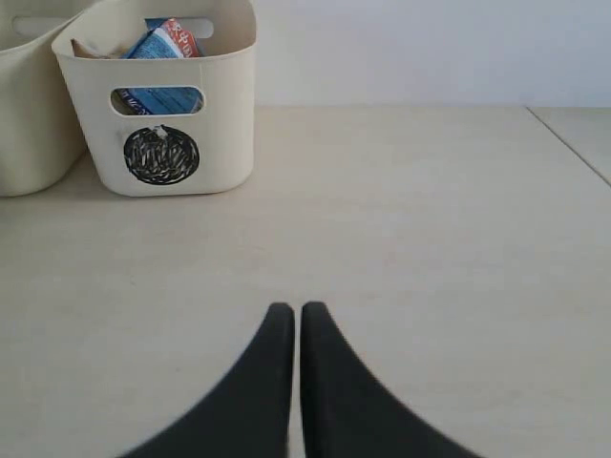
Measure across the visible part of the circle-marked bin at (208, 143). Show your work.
Physical size ≈ 15.6 cm
Opposite edges: (73, 98), (253, 98)
Size in the image = 253 − 73 = 180 px
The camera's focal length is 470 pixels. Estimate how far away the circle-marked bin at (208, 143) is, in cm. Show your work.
Depth = focal length × physical size / size in the image = 470 × 15.6 / 180 = 40.7 cm
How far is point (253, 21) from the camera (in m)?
0.478
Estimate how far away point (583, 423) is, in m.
0.284
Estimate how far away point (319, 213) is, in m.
0.456
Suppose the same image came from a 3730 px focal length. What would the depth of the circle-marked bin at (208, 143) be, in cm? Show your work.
Depth = focal length × physical size / size in the image = 3730 × 15.6 / 180 = 323.3 cm
